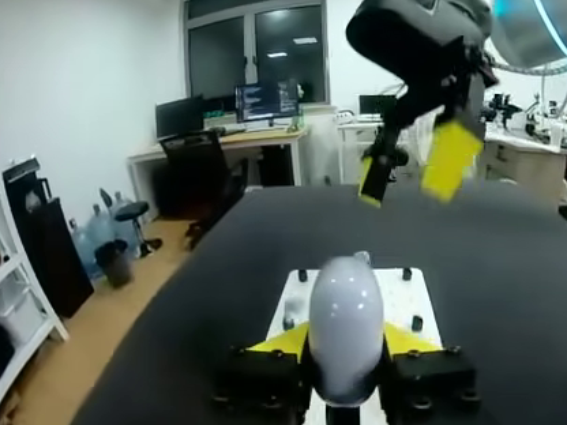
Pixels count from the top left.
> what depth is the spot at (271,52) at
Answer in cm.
267.7 cm
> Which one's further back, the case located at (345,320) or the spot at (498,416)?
The spot at (498,416)
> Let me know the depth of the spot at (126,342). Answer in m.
0.271 m
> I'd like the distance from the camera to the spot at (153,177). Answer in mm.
2875 mm
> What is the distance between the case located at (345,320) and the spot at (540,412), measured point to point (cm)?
20.6 cm
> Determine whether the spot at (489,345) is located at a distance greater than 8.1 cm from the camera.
Yes
